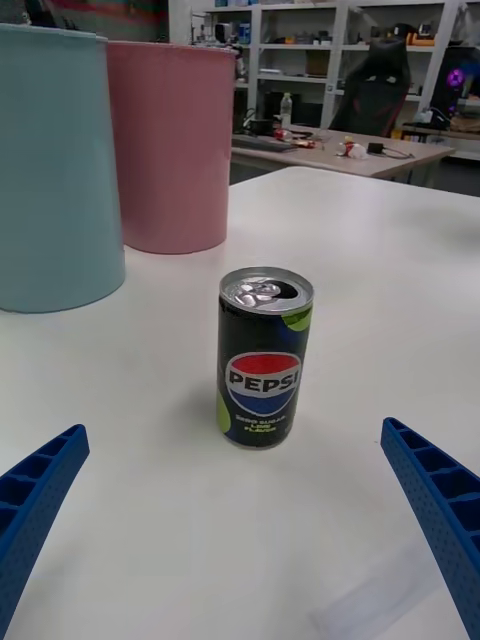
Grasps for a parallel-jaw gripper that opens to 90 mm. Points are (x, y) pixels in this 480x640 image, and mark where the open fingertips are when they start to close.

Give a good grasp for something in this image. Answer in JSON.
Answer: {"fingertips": [[200, 327], [326, 338]]}

